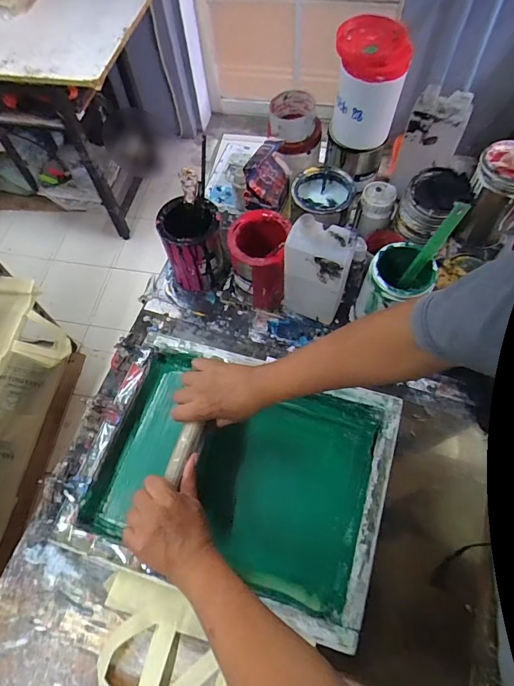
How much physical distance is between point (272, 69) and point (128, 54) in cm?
94.8

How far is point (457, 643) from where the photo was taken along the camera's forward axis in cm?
78.0

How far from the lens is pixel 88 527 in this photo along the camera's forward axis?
1.979ft

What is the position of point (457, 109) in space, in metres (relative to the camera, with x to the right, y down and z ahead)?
(0.339, -0.394, 0.683)

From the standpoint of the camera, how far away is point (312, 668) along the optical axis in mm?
362

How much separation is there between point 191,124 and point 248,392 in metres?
2.01

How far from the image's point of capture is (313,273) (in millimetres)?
614

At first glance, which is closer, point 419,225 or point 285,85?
point 419,225

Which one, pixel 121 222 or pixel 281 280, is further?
pixel 121 222

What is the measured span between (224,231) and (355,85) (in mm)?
373

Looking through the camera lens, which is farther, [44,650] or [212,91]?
[212,91]

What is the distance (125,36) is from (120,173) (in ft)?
1.87

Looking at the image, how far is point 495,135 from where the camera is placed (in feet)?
7.00

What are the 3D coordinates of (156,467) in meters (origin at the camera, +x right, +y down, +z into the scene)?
(-0.172, 0.212, 0.690)

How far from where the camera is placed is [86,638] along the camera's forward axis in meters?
0.57

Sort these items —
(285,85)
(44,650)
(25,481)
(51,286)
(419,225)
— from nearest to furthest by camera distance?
1. (44,650)
2. (419,225)
3. (25,481)
4. (51,286)
5. (285,85)

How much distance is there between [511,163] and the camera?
70.9cm

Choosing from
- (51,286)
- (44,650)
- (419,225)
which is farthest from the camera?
(51,286)

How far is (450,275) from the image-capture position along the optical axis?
73.7 centimetres

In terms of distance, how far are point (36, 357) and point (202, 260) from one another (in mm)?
736

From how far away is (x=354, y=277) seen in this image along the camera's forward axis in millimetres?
737

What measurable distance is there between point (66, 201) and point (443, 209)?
5.216 feet

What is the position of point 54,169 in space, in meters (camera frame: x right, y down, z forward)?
(-0.914, -0.783, 1.826)
